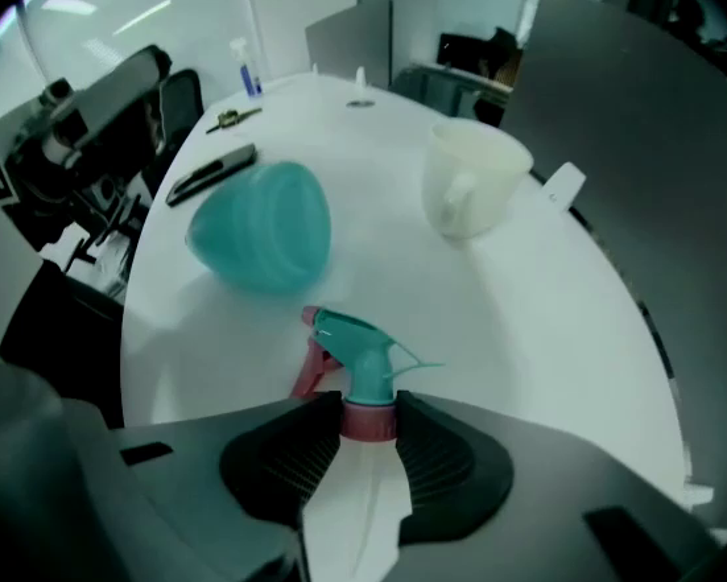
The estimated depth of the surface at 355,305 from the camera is 5.9 inches.
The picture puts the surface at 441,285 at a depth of 6.0 inches.
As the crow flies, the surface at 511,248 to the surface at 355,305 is 6.2 inches.
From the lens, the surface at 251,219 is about 4.0 inches away.
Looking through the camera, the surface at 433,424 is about 2.6 inches away.
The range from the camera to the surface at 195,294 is 6.5 inches.
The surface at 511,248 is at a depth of 6.5 inches.
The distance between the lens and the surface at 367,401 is 3.6 inches.
